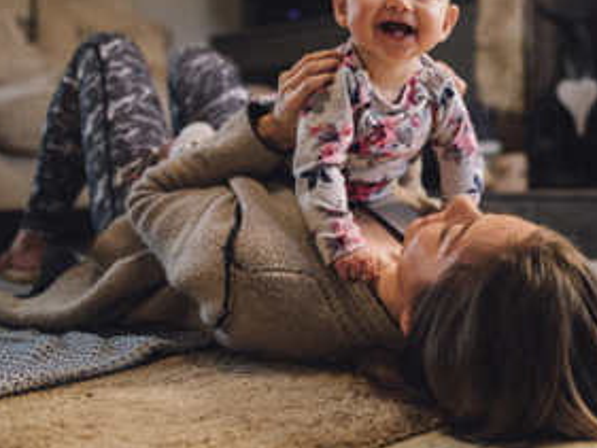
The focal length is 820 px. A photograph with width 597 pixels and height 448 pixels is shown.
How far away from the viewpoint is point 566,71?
2.55 m

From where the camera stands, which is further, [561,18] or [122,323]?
[561,18]

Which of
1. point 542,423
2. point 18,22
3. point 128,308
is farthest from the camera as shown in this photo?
point 18,22

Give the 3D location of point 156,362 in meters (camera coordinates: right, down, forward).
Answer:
(-0.18, 0.18, 1.09)

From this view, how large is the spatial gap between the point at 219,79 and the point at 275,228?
0.70m

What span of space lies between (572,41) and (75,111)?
1631 mm

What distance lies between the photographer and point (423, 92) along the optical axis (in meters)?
1.07

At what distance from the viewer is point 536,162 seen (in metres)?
2.56

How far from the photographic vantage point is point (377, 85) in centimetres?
104

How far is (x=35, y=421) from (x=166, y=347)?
1.01 ft

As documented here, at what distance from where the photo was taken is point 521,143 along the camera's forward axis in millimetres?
2675

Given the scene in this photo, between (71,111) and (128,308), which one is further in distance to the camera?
(71,111)

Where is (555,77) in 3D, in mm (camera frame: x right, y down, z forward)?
(873, -498, 2686)

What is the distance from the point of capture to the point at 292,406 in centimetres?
85

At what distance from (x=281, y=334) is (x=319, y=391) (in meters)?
0.13

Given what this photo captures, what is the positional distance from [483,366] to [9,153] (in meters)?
1.99

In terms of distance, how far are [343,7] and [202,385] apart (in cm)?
51

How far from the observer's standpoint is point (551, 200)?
2.17m

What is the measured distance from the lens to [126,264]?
1.19 metres

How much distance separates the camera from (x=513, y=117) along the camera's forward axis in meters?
2.70

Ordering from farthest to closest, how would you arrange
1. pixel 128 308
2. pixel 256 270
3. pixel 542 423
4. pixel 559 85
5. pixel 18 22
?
pixel 18 22
pixel 559 85
pixel 128 308
pixel 256 270
pixel 542 423

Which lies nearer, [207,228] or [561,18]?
[207,228]

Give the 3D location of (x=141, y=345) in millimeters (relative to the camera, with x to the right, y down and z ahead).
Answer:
(-201, 156, 1097)
